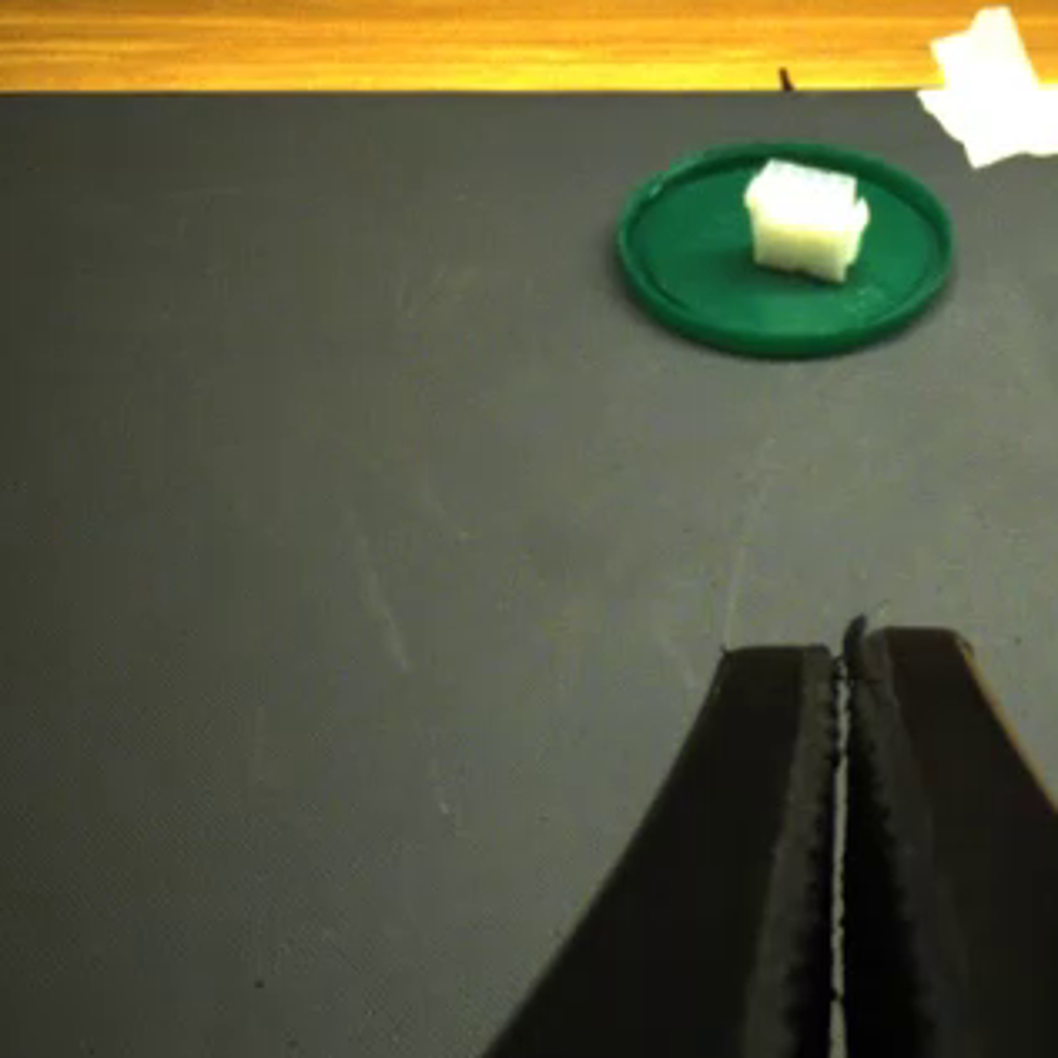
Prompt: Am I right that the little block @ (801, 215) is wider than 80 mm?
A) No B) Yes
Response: A

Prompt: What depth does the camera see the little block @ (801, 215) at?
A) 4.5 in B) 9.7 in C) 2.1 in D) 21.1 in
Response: D

